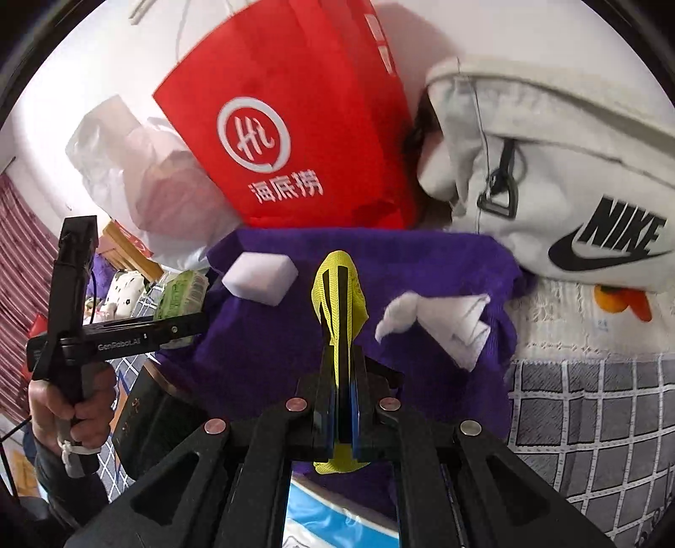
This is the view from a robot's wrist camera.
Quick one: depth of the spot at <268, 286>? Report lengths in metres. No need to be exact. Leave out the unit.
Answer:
0.25
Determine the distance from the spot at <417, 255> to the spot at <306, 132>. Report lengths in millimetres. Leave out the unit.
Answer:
143
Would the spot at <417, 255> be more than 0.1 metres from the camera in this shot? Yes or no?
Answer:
Yes.
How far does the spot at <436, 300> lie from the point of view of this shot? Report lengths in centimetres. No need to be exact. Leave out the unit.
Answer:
18
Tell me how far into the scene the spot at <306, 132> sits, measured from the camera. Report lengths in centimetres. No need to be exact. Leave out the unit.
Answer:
19
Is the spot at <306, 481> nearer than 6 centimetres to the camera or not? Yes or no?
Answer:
No.
